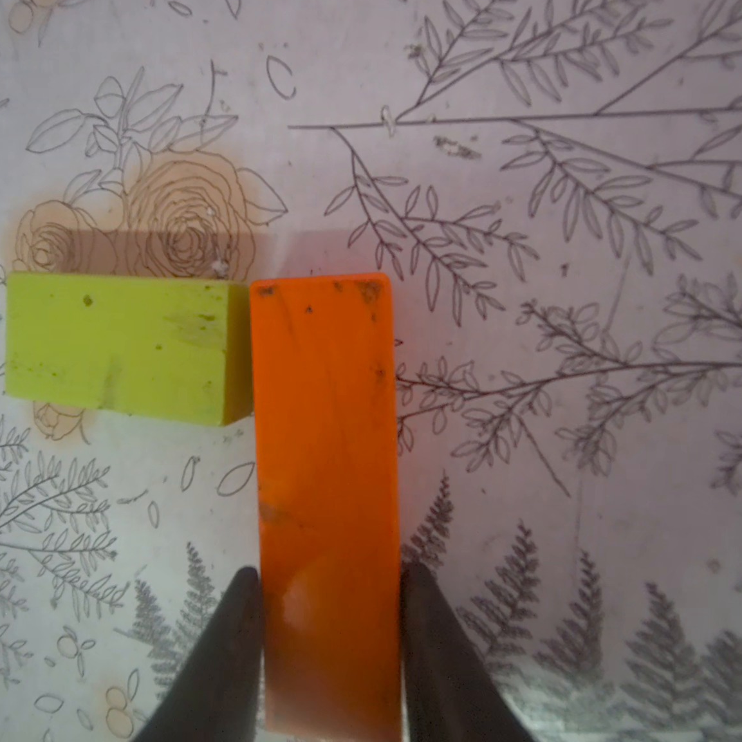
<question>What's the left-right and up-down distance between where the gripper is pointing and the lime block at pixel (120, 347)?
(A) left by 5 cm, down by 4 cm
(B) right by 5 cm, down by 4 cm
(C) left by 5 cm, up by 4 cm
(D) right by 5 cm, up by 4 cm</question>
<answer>(C) left by 5 cm, up by 4 cm</answer>
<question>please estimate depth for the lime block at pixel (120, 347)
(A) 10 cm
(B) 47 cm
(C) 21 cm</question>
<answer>(A) 10 cm</answer>
